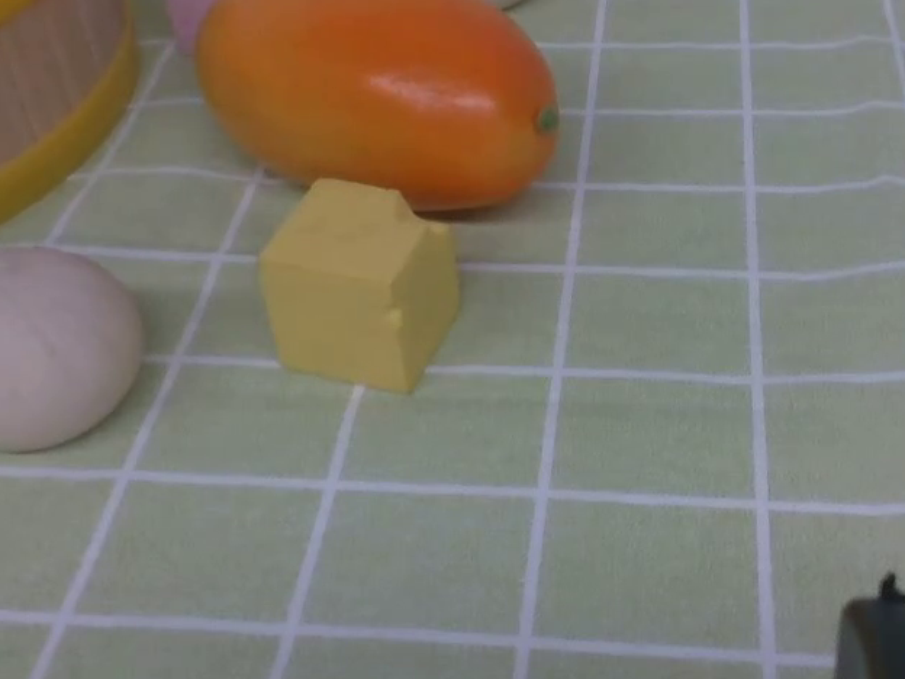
What does the yellow cube at (x=358, y=261) measure across? In centimeters, please. -> The yellow cube at (x=358, y=261): about 5.1 centimeters.
Guess how far the yellow cube at (x=358, y=261) is from the lens. In centimeters, please. -> The depth is 30.2 centimeters.
